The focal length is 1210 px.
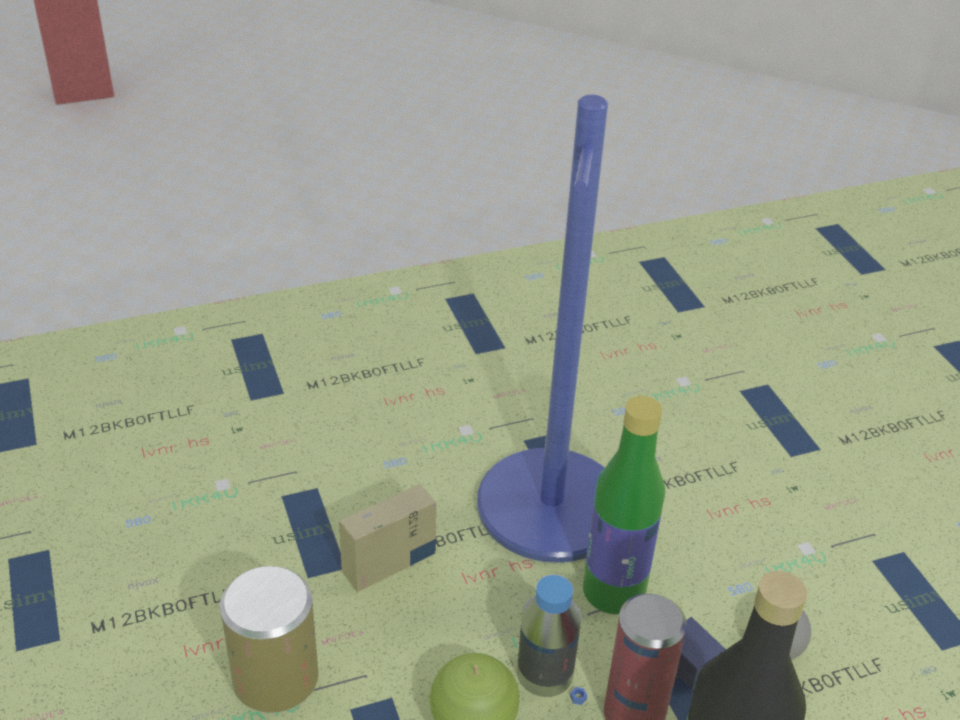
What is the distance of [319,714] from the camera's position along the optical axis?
1026mm

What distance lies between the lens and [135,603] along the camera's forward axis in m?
1.108

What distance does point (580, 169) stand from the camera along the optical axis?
87.9 centimetres

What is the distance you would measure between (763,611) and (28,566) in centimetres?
71.2

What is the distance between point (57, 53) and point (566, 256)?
3.041 meters

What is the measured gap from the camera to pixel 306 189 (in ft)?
11.141

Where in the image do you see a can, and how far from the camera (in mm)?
(644, 658), 942 mm

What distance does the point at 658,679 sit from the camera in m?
0.959

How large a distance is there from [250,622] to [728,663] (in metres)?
0.380

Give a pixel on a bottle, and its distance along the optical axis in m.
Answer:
(549, 638), 0.995 m

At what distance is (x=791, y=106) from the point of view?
12.691ft

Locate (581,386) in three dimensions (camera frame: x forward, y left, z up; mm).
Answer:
(1361, -114, -30)

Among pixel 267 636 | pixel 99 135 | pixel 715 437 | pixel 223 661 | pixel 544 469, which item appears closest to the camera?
pixel 267 636

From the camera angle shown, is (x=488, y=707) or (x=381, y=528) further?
(x=381, y=528)

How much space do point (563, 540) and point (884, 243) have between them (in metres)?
0.711

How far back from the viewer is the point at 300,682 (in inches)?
39.79

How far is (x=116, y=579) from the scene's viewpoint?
3.704ft

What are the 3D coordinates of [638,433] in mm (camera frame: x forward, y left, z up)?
(990, -130, -60)

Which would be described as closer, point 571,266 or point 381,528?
point 571,266
